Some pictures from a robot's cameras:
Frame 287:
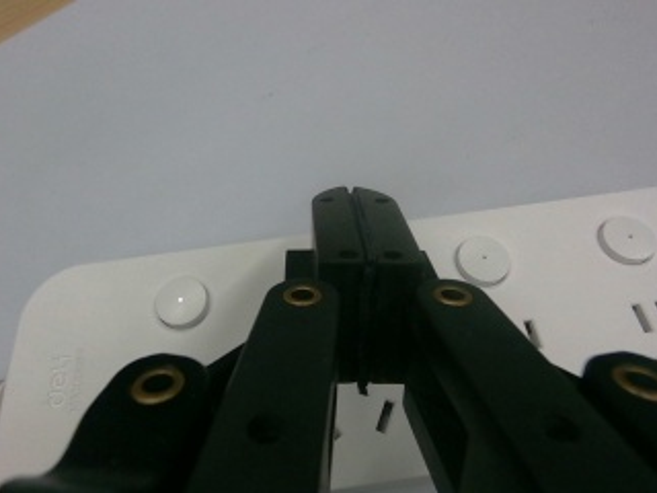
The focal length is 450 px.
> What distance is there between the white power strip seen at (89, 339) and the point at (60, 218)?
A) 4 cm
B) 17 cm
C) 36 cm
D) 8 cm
D
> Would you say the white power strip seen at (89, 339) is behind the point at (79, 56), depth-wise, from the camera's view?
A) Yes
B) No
B
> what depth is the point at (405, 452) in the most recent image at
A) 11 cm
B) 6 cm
A
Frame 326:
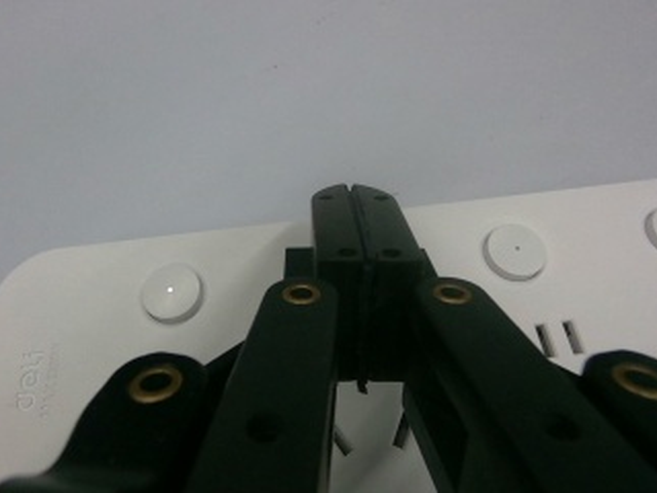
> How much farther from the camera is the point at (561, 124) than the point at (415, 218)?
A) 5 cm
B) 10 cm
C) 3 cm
A
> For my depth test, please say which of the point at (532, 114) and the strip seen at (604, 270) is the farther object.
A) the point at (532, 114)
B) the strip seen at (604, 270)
A
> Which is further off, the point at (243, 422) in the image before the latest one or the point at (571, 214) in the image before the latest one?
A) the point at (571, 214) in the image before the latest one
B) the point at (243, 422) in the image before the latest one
A
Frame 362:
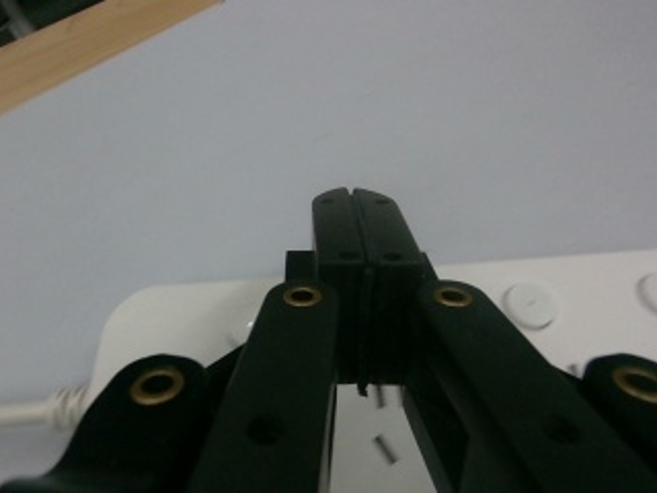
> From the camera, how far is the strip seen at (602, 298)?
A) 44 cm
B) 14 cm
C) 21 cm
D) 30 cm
B
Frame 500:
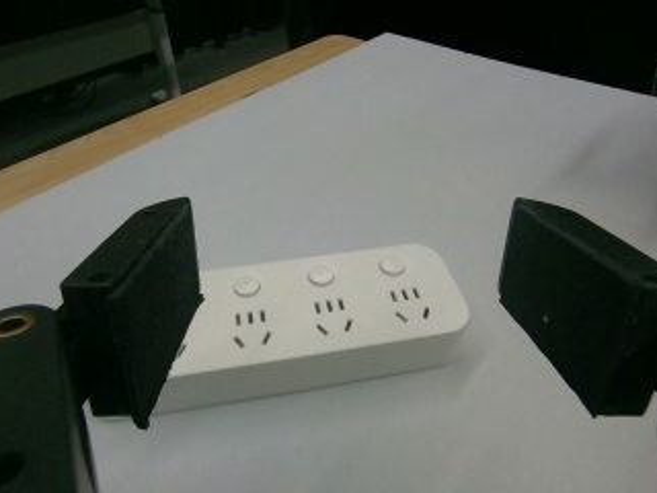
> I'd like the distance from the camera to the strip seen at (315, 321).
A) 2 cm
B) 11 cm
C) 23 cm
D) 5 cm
C
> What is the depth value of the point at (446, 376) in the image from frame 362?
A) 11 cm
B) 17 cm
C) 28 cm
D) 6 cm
D
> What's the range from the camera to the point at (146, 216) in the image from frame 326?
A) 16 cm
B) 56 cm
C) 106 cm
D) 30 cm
A
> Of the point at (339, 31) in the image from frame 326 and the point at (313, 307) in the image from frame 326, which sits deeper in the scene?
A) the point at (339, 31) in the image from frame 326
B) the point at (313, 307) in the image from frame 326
A
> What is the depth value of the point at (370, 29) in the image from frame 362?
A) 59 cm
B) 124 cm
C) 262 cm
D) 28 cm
D
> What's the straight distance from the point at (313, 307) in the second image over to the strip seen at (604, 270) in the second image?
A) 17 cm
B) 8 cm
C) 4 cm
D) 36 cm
B
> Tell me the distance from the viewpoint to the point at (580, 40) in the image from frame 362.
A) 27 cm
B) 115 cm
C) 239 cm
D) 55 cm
A
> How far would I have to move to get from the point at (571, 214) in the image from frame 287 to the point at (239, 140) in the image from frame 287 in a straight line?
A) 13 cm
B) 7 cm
A
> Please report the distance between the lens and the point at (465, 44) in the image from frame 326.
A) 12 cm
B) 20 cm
B
